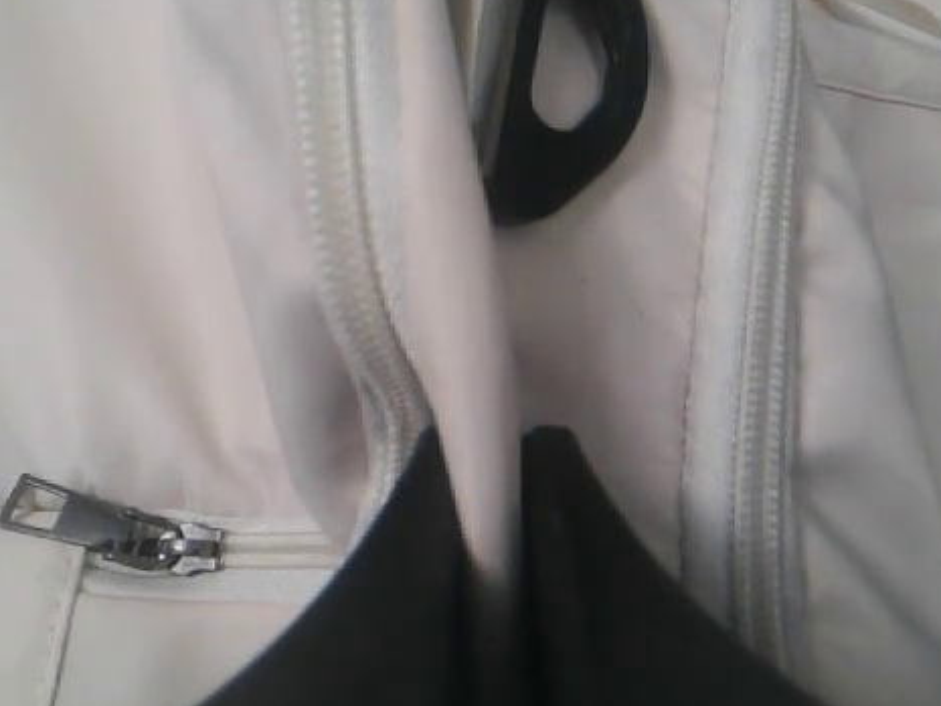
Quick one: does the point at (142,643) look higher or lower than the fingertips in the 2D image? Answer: Lower.
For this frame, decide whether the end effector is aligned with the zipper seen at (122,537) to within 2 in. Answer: No.
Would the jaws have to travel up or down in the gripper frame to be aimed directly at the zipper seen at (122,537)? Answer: Down.
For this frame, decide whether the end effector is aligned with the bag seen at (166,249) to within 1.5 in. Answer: No.
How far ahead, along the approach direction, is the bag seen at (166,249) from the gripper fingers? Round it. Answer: Roughly 11 cm.
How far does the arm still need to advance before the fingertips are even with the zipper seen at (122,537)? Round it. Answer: Roughly 6 cm.
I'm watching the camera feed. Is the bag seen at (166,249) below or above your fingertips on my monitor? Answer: Above.
